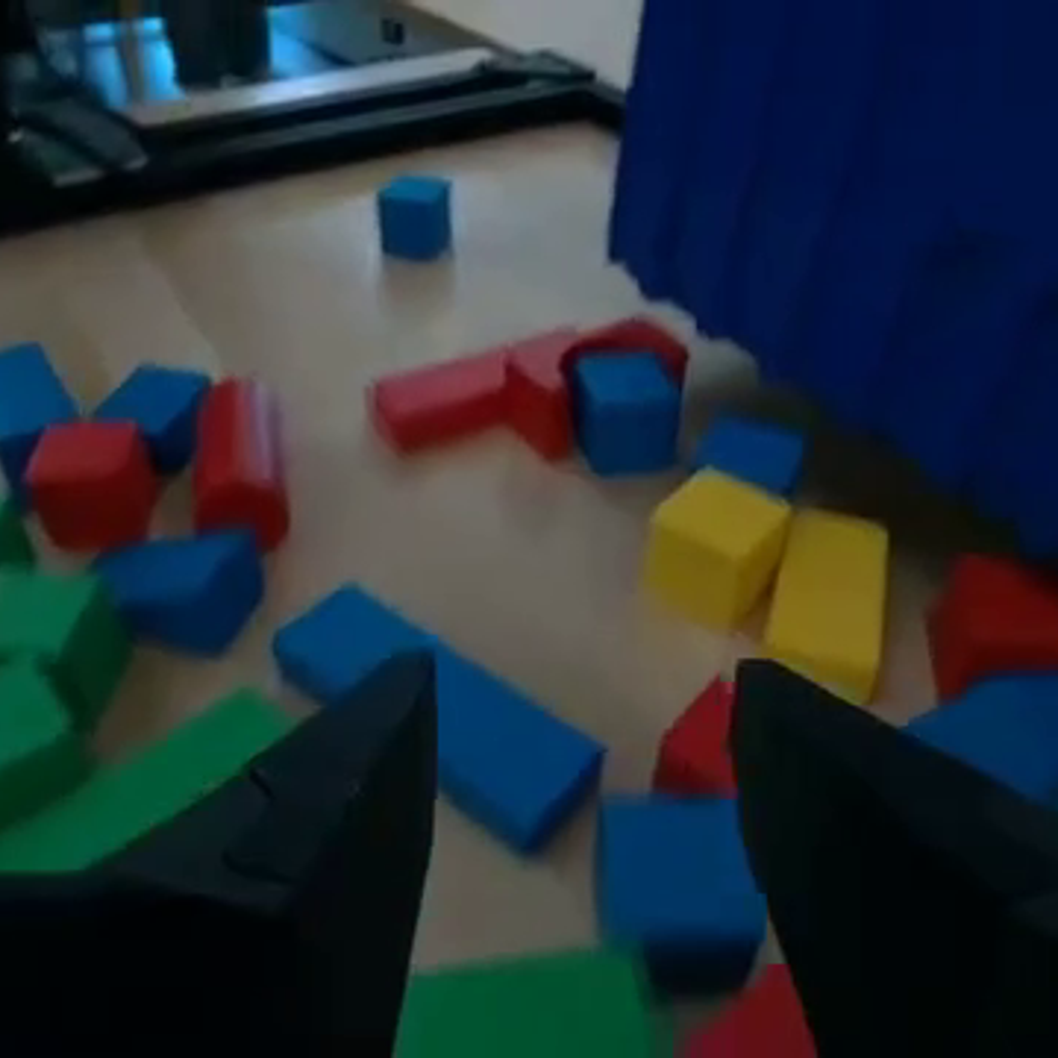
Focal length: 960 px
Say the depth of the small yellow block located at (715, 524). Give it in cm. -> About 26.9 cm
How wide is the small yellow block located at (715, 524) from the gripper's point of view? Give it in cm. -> About 3.8 cm
